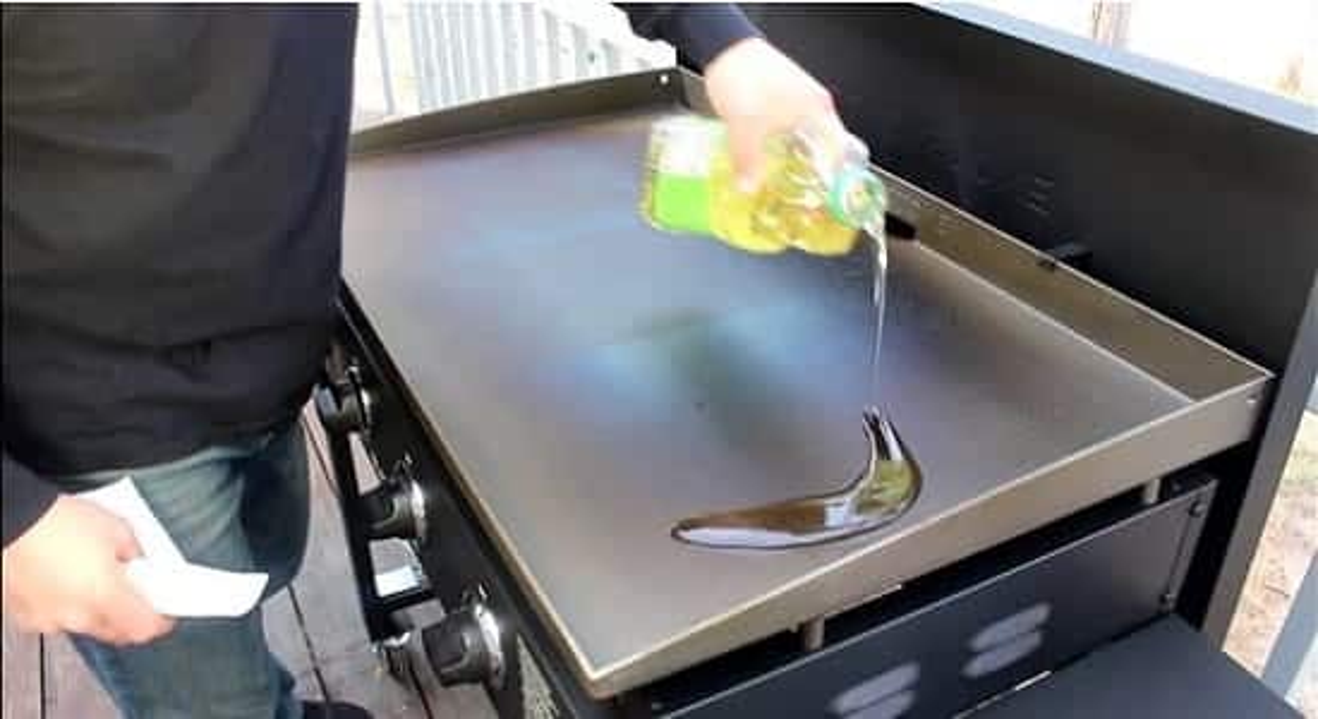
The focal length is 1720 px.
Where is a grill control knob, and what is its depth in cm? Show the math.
Pixel: (466, 645)
Edge pixels: (446, 617), (494, 686)
Size in the image = √((494 - 446)² + (686 - 617)²) = 84 px
Real size ≈ 7.1 cm
Depth = focal length · real size / size in the image = 1720 · 7.1 / 84 = 145.4 cm
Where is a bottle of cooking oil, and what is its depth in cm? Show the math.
Pixel: (782, 202)
Edge pixels: (645, 173), (885, 202)
Size in the image = √((885 - 645)² + (202 - 173)²) = 242 px
Real size ≈ 20.7 cm
Depth = focal length · real size / size in the image = 1720 · 20.7 / 242 = 147.1 cm
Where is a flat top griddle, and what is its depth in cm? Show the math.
Pixel: (734, 377)
Edge pixels: (360, 305), (1244, 434)
Size in the image = √((1244 - 360)² + (434 - 305)²) = 893 px
Real size ≈ 79.4 cm
Depth = focal length · real size / size in the image = 1720 · 79.4 / 893 = 152.9 cm
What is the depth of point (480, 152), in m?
1.996
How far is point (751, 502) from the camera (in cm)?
138.6
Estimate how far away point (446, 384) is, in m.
1.531
